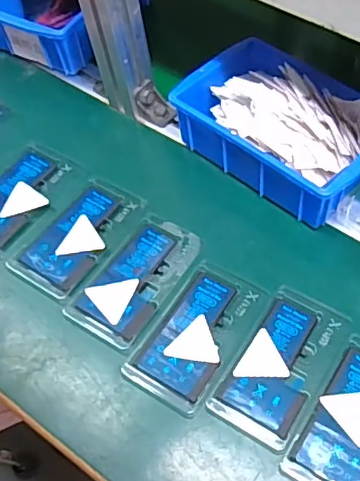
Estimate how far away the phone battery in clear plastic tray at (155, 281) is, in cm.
49.7
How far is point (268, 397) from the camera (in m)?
0.450
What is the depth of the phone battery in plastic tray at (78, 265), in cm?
52.3
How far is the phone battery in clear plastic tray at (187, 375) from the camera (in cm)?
46.7
